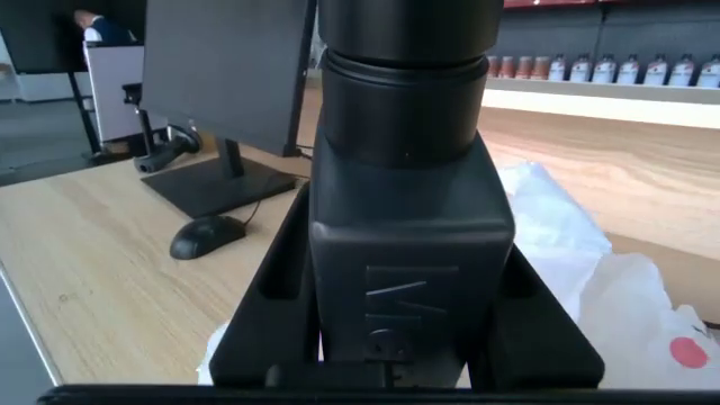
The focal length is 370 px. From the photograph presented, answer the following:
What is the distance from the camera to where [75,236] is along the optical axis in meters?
0.506

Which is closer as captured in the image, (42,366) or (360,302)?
(360,302)

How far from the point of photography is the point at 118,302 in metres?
0.377

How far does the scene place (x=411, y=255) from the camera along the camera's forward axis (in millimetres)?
67

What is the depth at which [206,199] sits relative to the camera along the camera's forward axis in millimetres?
577

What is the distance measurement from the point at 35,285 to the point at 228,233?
0.212 m

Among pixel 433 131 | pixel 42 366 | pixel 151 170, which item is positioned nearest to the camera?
pixel 433 131

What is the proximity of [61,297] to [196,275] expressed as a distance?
0.443ft

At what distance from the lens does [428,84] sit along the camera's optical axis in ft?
0.205

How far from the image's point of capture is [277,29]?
39.9 centimetres

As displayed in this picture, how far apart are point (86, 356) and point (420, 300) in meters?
0.364

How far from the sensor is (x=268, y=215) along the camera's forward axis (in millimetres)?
547

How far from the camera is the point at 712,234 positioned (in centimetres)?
36.6

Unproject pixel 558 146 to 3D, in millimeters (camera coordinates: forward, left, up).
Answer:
(437, -240, 67)

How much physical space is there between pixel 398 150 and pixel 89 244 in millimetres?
560

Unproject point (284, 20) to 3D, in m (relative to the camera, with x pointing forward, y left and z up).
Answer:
(0.391, 0.080, 0.196)

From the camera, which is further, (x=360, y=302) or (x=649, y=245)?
(x=649, y=245)

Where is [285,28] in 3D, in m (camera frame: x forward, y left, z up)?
(0.390, 0.079, 0.187)

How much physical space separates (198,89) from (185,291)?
0.302 m

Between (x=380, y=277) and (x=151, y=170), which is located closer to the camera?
(x=380, y=277)

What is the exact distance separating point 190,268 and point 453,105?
1.426 ft

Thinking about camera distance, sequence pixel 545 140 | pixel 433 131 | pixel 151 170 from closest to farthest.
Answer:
pixel 433 131
pixel 545 140
pixel 151 170

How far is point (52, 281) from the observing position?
0.412m
